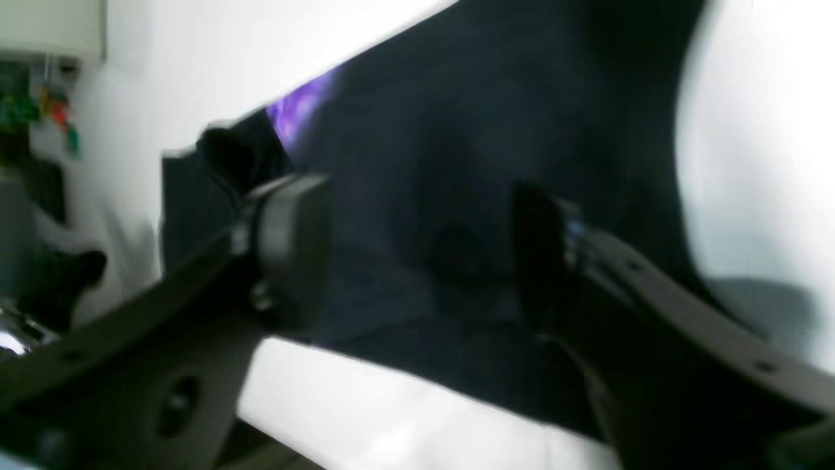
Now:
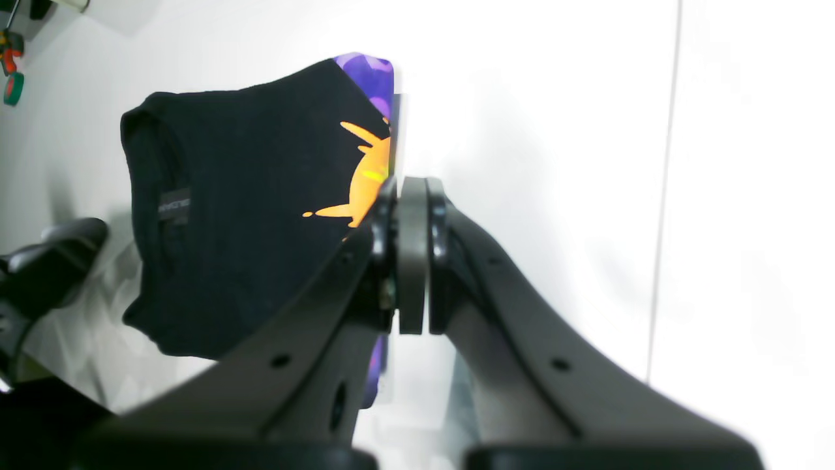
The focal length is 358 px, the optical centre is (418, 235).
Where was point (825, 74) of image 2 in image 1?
out of view
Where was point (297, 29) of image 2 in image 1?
[240, 52]
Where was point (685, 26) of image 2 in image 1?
out of view
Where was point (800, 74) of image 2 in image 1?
out of view
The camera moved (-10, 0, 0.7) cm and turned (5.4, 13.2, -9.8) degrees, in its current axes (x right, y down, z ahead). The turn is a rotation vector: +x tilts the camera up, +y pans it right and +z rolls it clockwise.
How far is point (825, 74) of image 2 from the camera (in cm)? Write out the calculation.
In image 1: out of view, so can't triangulate
Estimated depth ≈ 15.1 cm
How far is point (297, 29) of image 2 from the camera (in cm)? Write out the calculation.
In image 1: (240, 52)
Lens distortion: small
Without the rotation = (240, 52) rotated by (-5.4, -13.2, 9.8) degrees = (172, 33)
Disparity in x = 172 − 297 = -125 px
Pixels from centre = 172 − 418 = -246 px
Depth = (focal length × move right − pixels from centre × move ahead) ÷ disparity = (358 × (-10) − (-246) × 0.7) ÷ (-125) = (-3580 − (-172.2)) ÷ (-125) = -3407.8 ÷ (-125) = 27.3 cm
